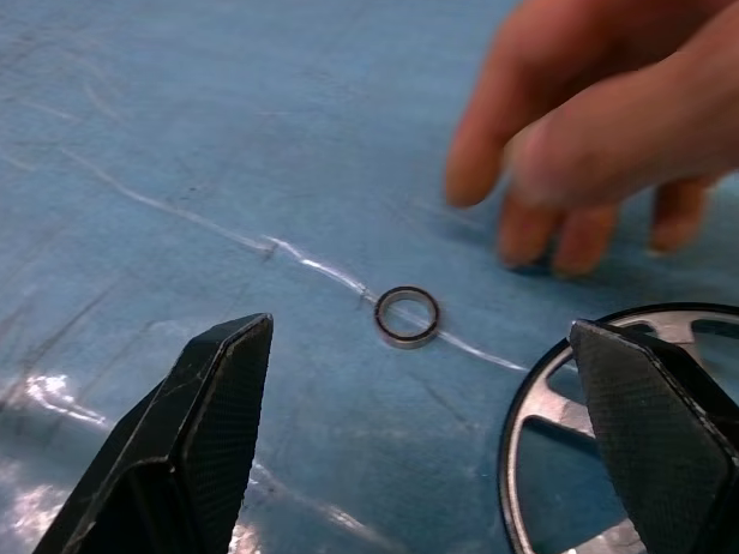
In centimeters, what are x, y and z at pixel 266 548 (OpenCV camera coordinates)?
(-2.5, 6.5, 11.2)

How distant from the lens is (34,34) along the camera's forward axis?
0.25m

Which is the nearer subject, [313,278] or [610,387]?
[610,387]

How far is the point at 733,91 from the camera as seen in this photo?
7.0 cm

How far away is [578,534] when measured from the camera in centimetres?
11.2

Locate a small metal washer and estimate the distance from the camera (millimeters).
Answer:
(406, 315), 147 millimeters

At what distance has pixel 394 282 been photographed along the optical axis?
0.507 ft

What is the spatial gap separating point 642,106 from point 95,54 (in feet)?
0.84

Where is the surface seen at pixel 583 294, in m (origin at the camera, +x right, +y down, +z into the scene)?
(0.068, 0.006, 0.150)

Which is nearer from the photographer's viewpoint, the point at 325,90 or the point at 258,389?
the point at 258,389

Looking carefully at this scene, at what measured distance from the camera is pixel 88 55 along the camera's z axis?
0.24 meters

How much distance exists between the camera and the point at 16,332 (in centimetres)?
14.7

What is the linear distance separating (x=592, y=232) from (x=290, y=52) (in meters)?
0.17

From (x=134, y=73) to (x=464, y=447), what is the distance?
22.4 centimetres

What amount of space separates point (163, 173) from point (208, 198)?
0.03 m

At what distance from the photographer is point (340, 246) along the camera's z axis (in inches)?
6.46

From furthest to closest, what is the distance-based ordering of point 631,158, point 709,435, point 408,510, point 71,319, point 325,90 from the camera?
1. point 325,90
2. point 71,319
3. point 408,510
4. point 631,158
5. point 709,435

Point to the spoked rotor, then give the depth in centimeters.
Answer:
(550, 419), 12.6 centimeters

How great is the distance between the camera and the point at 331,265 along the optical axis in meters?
0.16
